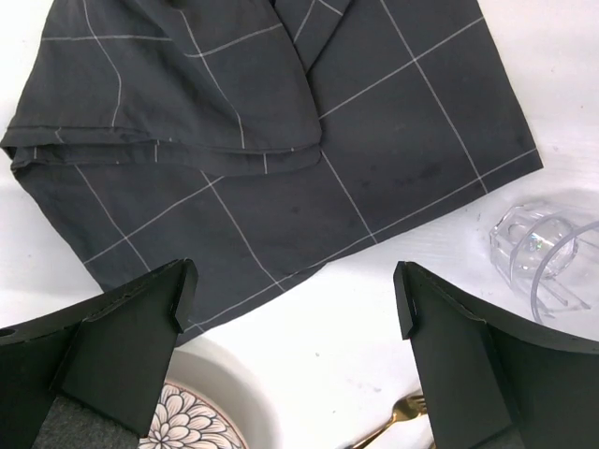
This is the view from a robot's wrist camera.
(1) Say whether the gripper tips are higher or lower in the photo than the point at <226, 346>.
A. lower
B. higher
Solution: B
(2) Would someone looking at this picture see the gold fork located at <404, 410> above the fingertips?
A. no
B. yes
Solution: A
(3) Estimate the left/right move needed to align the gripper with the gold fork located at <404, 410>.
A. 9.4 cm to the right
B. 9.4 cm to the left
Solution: A
